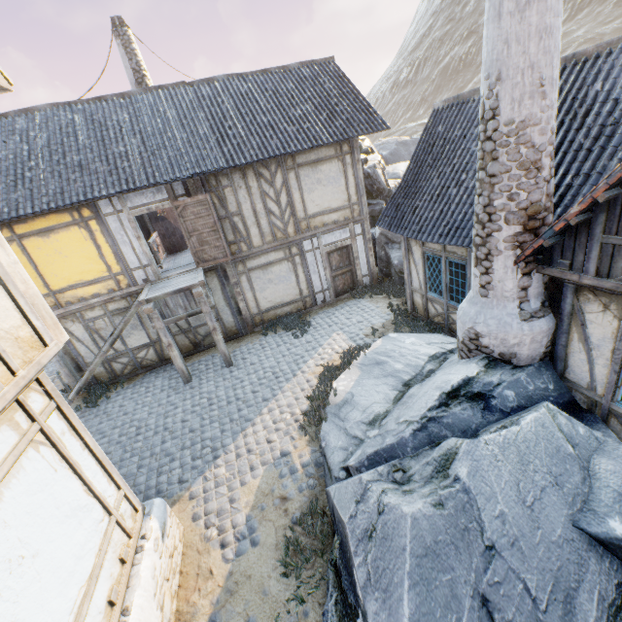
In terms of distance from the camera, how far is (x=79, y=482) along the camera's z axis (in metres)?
3.98

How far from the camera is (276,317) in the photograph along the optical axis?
12.3 meters

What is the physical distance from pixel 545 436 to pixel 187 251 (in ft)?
48.4

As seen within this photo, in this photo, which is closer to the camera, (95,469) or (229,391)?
(95,469)

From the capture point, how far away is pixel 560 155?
5.59m

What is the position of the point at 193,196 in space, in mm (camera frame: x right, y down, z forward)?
(-3769, -3675, 10008)

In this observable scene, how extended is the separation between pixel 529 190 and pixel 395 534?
16.4ft

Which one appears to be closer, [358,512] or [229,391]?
[358,512]

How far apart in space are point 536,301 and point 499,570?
153 inches

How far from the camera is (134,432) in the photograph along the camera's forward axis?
334 inches

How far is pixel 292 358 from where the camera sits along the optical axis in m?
10.0

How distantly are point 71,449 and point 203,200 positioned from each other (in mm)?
7808

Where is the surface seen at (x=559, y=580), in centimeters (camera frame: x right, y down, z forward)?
(276, 299, 345)

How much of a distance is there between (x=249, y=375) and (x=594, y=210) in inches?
339

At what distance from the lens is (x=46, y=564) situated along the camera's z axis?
126 inches

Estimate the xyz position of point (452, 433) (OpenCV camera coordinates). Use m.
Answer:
(2.19, 1.91, 4.82)

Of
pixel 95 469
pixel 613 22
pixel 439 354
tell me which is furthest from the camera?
pixel 613 22

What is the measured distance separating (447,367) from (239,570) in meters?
5.29

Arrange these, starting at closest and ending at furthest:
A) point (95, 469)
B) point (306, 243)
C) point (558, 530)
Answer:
point (558, 530), point (95, 469), point (306, 243)

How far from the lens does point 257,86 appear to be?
11.5 m

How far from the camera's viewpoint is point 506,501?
3.78 meters

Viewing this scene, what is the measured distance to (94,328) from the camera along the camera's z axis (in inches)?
406

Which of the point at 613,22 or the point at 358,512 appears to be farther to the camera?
the point at 613,22
